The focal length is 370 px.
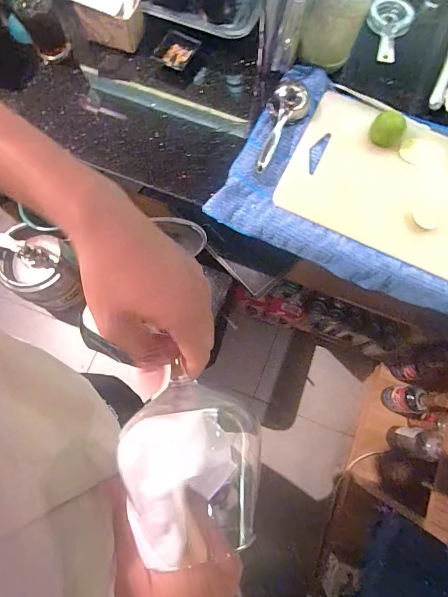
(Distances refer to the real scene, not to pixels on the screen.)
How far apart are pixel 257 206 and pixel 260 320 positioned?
0.698 m

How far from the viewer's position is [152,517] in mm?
218

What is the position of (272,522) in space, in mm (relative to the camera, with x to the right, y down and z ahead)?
(171, 794, 1299)

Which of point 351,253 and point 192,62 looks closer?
point 351,253

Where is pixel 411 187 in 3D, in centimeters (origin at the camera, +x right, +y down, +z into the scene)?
(32.5, -19.3, 63.7)

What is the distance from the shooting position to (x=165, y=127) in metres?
1.052

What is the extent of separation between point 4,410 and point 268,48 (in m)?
0.689

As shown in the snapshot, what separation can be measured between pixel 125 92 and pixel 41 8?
13.96 inches

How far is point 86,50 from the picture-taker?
711 mm

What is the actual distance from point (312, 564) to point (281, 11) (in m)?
1.434

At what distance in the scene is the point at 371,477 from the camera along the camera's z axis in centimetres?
112.1

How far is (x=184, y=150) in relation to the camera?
109.0 centimetres

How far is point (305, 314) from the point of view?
1.174 m

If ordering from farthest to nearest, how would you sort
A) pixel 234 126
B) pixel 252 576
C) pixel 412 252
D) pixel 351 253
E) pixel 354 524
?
1. pixel 252 576
2. pixel 354 524
3. pixel 234 126
4. pixel 412 252
5. pixel 351 253

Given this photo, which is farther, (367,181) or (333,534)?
(333,534)

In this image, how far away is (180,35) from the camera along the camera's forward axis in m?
0.670

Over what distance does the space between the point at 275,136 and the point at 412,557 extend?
1132 millimetres

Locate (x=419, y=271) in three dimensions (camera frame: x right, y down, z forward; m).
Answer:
(0.314, -0.043, 0.589)

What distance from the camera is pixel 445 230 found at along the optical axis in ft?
2.047

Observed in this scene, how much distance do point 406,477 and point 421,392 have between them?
9.64 inches

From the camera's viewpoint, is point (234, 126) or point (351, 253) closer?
point (351, 253)

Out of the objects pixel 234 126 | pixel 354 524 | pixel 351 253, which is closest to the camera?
pixel 351 253

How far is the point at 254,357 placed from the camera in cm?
131.8
